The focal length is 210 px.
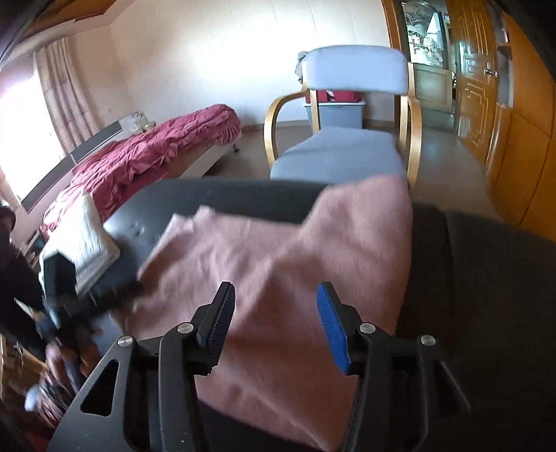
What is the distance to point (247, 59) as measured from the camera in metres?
1.876

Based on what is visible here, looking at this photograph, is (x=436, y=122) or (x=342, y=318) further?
(x=436, y=122)

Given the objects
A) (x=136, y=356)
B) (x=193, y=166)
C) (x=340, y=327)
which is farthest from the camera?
(x=193, y=166)

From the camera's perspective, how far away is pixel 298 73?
165.2cm

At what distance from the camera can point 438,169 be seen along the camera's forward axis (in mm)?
1318

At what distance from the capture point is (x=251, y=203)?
41.8 cm

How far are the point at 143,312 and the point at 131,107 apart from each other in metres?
3.950

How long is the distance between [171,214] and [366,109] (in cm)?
235.3

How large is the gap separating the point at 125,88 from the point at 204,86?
1.688 m

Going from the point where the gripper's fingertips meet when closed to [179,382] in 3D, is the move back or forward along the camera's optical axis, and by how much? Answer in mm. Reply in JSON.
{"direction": "back", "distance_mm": 79}

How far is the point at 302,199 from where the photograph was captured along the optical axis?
1.280 feet

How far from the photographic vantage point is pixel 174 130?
4.671 ft

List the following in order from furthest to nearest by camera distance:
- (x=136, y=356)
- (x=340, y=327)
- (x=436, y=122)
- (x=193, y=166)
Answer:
(x=436, y=122) → (x=193, y=166) → (x=340, y=327) → (x=136, y=356)

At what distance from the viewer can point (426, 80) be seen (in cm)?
176.7

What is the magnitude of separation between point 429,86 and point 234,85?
263.5 cm

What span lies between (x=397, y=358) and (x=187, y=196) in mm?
532

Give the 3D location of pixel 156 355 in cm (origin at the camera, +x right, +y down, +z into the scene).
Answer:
(-4.6, 4.8, 6.3)

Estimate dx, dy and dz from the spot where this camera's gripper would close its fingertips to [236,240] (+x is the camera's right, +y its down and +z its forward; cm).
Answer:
(-5.7, -2.5, 17.6)

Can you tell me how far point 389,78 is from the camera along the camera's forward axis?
0.633 metres

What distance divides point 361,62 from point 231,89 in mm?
2098

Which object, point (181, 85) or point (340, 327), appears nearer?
point (340, 327)

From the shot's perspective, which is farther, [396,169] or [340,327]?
[396,169]

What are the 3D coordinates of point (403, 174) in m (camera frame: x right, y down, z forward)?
(0.389, -0.175, 0.547)

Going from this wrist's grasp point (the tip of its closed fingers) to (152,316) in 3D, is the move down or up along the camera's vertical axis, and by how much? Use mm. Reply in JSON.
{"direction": "down", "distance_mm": 82}

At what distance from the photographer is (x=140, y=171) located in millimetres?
962

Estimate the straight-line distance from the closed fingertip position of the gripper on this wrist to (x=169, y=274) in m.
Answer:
0.233

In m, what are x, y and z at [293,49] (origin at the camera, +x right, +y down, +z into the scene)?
(0.197, -1.971, 1.682)
